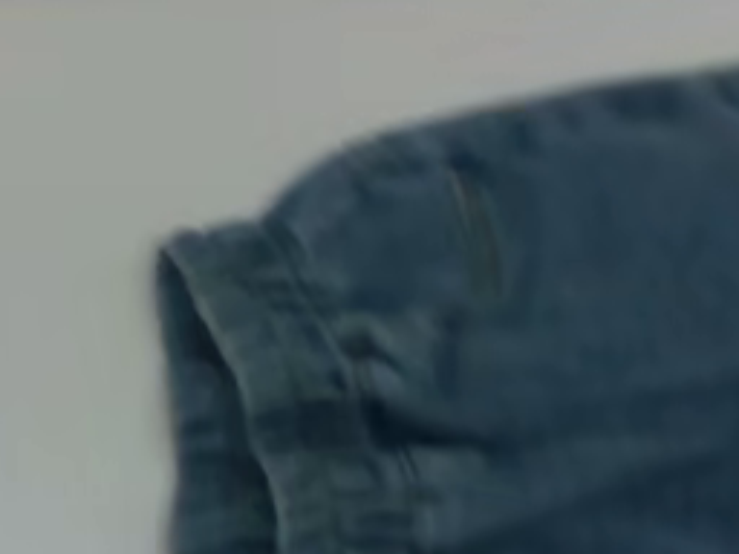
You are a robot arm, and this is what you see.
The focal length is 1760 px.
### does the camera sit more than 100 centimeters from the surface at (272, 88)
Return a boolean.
False

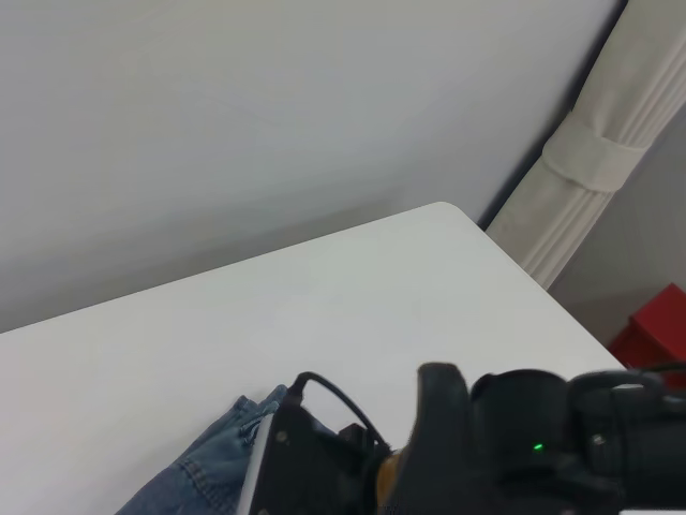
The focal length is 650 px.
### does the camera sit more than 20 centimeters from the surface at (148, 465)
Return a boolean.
True

